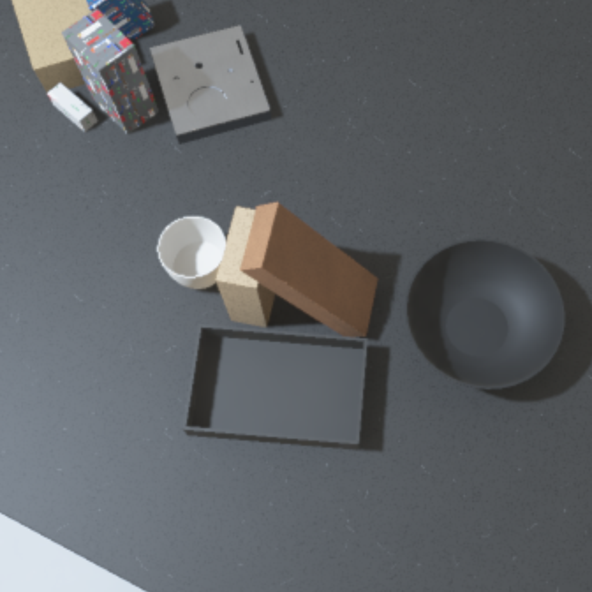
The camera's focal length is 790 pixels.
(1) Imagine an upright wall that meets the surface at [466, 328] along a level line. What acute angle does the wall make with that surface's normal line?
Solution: about 0 degrees
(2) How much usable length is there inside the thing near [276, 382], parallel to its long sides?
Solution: about 7.9 inches
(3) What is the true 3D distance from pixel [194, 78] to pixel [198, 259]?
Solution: about 10.6 inches
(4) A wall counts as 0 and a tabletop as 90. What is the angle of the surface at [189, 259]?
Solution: about 90 degrees
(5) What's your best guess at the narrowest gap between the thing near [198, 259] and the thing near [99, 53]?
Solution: about 7.3 inches
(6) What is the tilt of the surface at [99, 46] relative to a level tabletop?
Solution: about 0 degrees
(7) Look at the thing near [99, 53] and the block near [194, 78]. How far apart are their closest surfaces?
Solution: about 0.5 inches
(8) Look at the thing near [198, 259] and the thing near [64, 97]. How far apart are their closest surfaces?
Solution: about 8.8 inches
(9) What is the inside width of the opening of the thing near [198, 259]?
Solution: about 3.2 inches
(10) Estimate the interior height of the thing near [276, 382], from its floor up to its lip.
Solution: about 1.3 inches
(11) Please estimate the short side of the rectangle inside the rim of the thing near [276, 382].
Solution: about 4.9 inches
